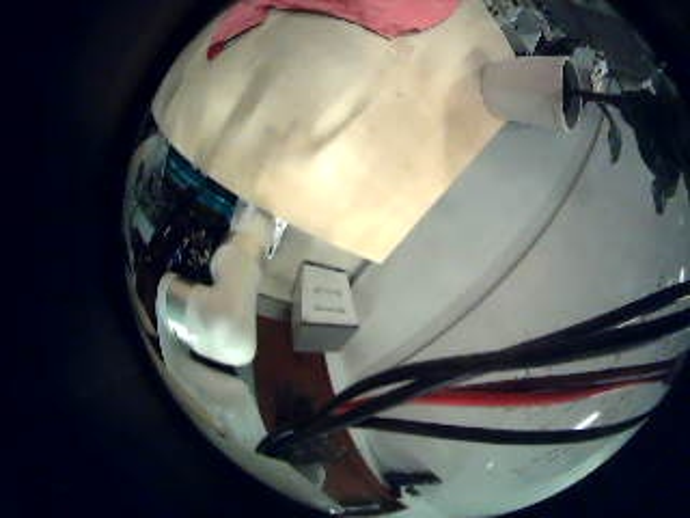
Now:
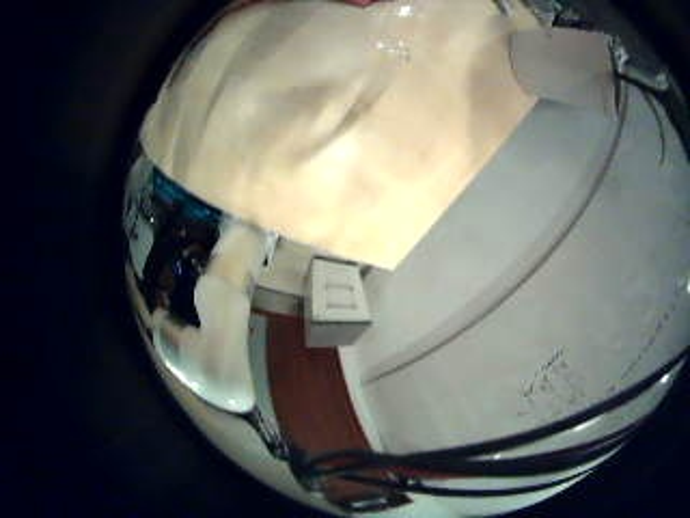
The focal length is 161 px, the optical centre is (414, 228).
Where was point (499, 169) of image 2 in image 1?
[479, 180]
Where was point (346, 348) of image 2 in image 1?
[332, 354]
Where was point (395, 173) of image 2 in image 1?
[382, 176]
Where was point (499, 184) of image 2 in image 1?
[479, 194]
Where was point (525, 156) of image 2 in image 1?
[503, 168]
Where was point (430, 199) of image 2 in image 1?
[411, 199]
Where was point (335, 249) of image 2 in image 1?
[332, 239]
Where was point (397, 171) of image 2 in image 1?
[384, 174]
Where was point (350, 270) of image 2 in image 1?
[339, 276]
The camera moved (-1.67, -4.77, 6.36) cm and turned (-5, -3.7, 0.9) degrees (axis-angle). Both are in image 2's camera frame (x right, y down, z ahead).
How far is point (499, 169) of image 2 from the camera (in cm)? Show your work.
Same point in image 1: (479, 180)
Lens distortion: too large to triangulate
Depth by eye: about 74.9 cm
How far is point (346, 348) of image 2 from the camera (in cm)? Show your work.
Same point in image 1: (332, 354)
Lens distortion: too large to triangulate
Depth by eye: about 108.3 cm
